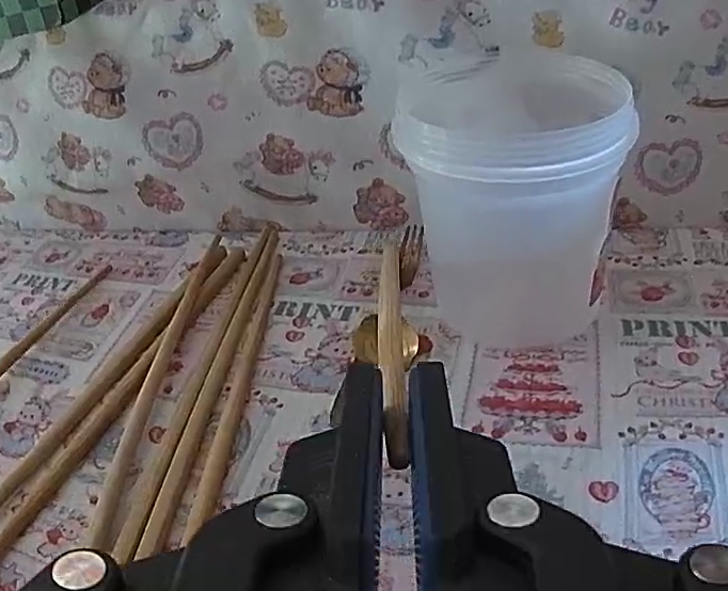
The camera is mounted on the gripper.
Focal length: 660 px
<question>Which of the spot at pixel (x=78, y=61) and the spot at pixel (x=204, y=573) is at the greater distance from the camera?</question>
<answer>Farther: the spot at pixel (x=78, y=61)</answer>
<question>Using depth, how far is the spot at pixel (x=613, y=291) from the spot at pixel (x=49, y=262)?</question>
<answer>About 33cm apart.</answer>
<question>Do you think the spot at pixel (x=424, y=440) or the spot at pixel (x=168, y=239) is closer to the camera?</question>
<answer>The spot at pixel (x=424, y=440) is the nearer one.</answer>
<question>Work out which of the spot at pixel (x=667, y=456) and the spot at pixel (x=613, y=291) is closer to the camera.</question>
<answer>Pretty sure it's the spot at pixel (x=667, y=456).</answer>
